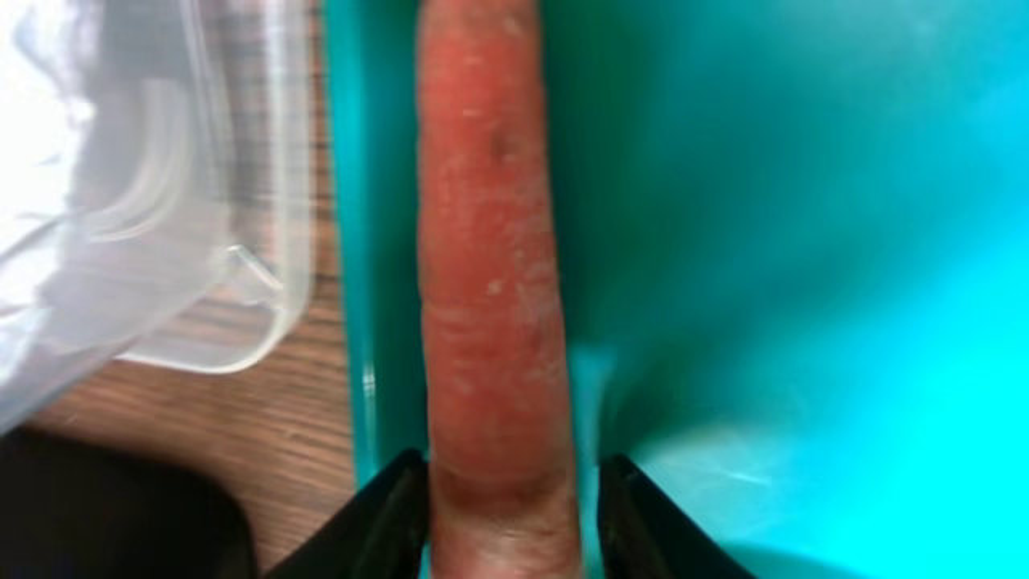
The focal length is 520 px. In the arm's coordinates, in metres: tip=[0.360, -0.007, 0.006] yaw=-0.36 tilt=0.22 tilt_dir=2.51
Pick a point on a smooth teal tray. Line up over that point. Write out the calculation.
Smooth teal tray: pixel (791, 134)
Where the gripper would land: (511, 475)
Offset right in the picture ~ 0.037 m
Offset up in the picture ~ 0.061 m
Picture right, in the arm's axes = (cos(yaw), sin(yaw)) = (cos(-0.36), sin(-0.36)) = (0.936, -0.352)
Picture up, in the arm's axes = (-sin(yaw), cos(yaw)) = (0.352, 0.936)
Move = offset right * picture right + offset up * picture up = 0.037 * (0.936, -0.352) + 0.061 * (0.352, 0.936) = (0.056, 0.044) m
New position = tip + move = (0.360, -0.007) + (0.056, 0.044) = (0.416, 0.037) m
Distance to move = sqrt(0.056**2 + 0.044**2) = 0.071 m
Already lined up (within 0.02 m)? 0.071 >= 0.02, so no
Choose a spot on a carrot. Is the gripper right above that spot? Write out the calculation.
Carrot: pixel (502, 465)
Where the gripper would land: (511, 475)
Offset right in the picture ~ 0.002 m
Offset up in the picture ~ 0.015 m
Picture right, in the arm's axes = (cos(yaw), sin(yaw)) = (cos(-0.36), sin(-0.36)) = (0.936, -0.352)
Picture up, in the arm's axes = (-sin(yaw), cos(yaw)) = (0.352, 0.936)
Move = offset right * picture right + offset up * picture up = 0.002 * (0.936, -0.352) + 0.015 * (0.352, 0.936) = (0.007, 0.013) m
New position = tip + move = (0.360, -0.007) + (0.007, 0.013) = (0.367, 0.006) m
Distance to move = sqrt(0.007**2 + 0.013**2) = 0.015 m
Lined up (within 0.02 m)? 0.015 < 0.02, so yes
